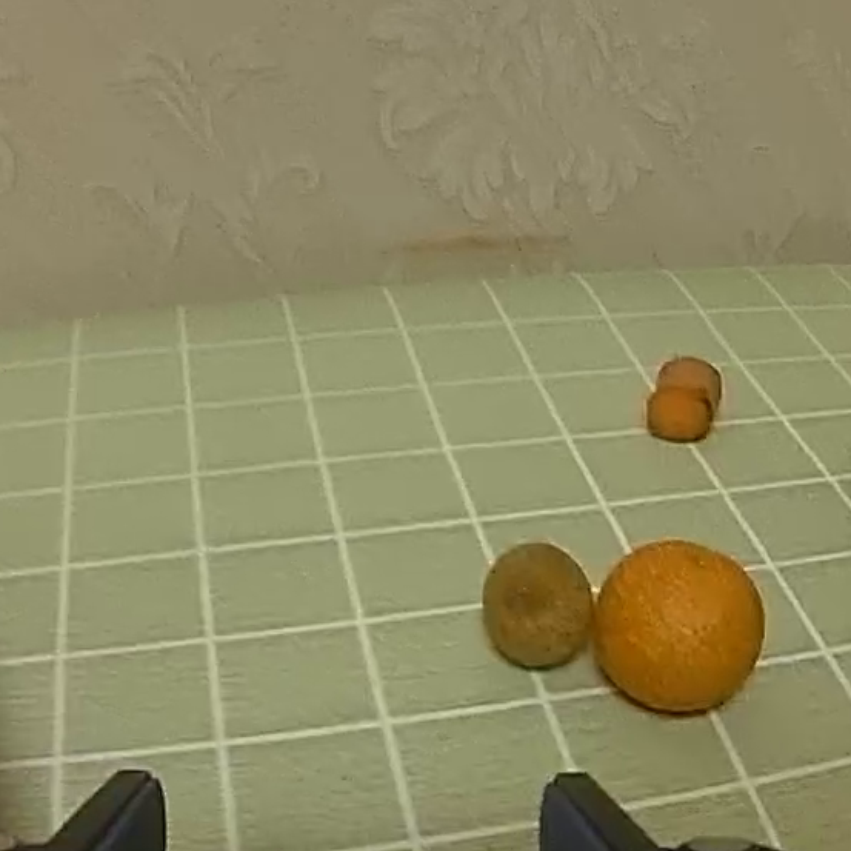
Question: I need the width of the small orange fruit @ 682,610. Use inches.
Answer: 1.5 inches

